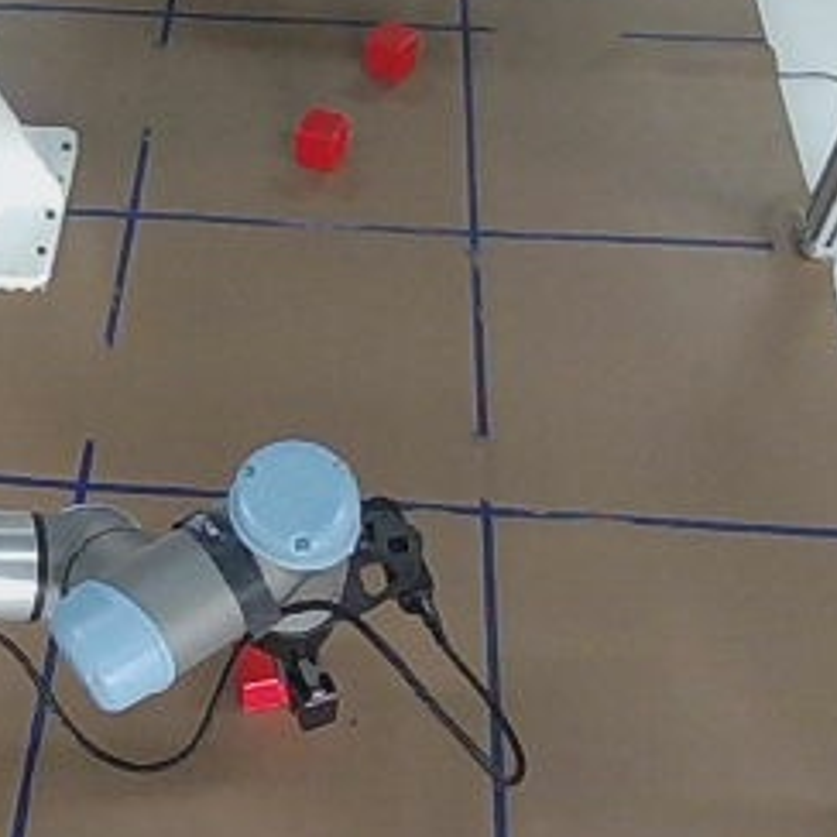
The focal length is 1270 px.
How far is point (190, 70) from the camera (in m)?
1.64
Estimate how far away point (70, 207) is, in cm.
147.6
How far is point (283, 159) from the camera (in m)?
1.55
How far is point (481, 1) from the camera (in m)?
1.73
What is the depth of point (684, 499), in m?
1.25
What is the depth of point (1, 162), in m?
1.41
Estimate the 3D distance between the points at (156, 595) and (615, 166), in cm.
107.0
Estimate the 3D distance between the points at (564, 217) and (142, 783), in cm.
85.0
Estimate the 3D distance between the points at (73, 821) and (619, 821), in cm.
45.5
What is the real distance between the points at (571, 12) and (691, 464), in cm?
78.0
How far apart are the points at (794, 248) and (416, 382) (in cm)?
48.6
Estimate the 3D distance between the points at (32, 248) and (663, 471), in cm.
72.7
